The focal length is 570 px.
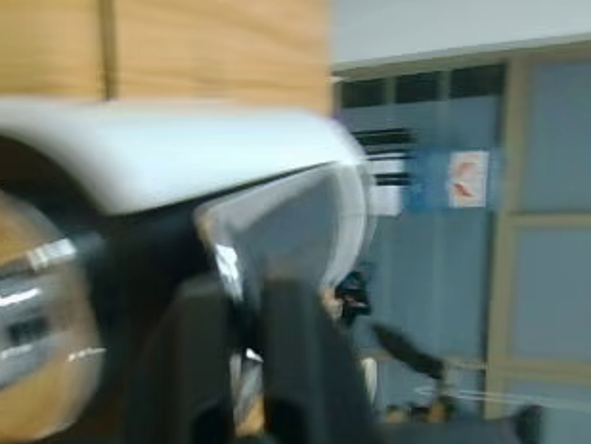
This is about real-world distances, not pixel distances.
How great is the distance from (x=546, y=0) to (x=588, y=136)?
757mm

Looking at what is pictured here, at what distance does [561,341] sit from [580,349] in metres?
0.09

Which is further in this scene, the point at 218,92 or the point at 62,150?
the point at 218,92

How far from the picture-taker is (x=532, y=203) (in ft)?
8.83

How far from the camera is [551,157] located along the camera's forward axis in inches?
104.56

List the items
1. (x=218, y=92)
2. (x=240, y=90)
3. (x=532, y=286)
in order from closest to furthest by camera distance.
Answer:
(x=218, y=92), (x=240, y=90), (x=532, y=286)

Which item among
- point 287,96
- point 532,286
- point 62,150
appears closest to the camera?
point 62,150

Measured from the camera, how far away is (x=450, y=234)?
9.113 ft

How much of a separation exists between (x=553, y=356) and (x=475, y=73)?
1.33m

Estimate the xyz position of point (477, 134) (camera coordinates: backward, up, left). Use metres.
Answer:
(-2.693, 0.371, -0.791)

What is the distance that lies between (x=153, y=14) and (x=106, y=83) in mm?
94

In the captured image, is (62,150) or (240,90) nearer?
(62,150)

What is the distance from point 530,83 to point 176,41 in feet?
7.92

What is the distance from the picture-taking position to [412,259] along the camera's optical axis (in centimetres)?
283.2

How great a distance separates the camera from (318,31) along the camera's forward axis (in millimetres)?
938

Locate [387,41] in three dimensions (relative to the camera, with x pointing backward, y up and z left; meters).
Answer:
(-2.251, 0.650, -0.327)

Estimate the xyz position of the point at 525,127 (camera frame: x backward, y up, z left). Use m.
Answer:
(-2.666, 0.394, -0.981)

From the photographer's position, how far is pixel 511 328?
2.77 metres

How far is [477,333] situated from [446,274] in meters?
0.33

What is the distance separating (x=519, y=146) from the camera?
2679mm

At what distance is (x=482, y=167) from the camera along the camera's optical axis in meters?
2.70

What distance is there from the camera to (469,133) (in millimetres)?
2698

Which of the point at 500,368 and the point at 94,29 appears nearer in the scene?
the point at 94,29
